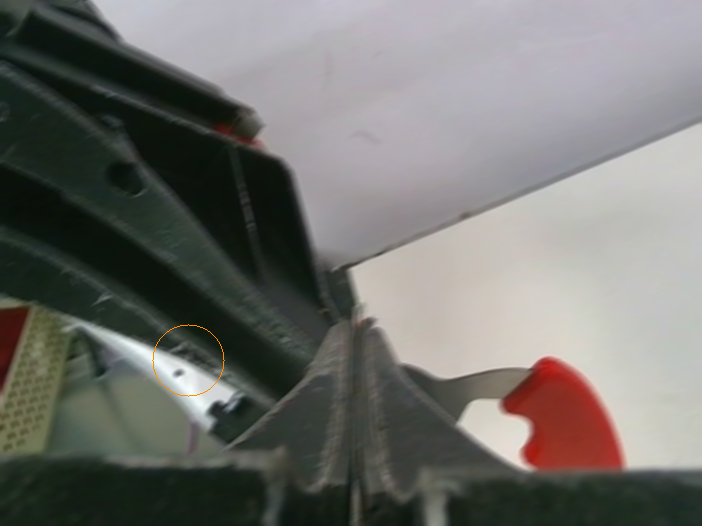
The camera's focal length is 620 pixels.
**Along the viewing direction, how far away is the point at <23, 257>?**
The depth is 15.4 cm.

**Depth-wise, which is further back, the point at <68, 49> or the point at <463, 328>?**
The point at <463, 328> is the more distant one.

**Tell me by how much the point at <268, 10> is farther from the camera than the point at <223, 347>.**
44.0 cm more distance.

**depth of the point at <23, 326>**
80.8 cm or so.

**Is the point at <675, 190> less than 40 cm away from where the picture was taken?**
No

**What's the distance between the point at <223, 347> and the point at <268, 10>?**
My estimate is 51.7 cm.

